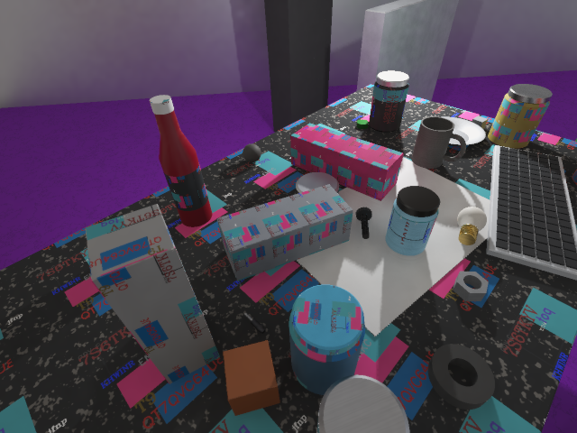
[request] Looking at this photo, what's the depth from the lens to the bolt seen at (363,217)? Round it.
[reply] 57 cm
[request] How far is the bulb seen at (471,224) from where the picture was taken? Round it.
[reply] 52 cm
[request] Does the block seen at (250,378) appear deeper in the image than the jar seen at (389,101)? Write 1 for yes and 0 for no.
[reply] 0
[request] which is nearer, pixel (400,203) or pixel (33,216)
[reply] pixel (400,203)
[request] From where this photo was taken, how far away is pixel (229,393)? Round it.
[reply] 33 cm
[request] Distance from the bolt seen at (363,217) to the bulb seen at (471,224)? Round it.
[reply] 17 cm
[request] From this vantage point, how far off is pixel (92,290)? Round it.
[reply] 50 cm
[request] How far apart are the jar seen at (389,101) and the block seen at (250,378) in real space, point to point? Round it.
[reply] 69 cm
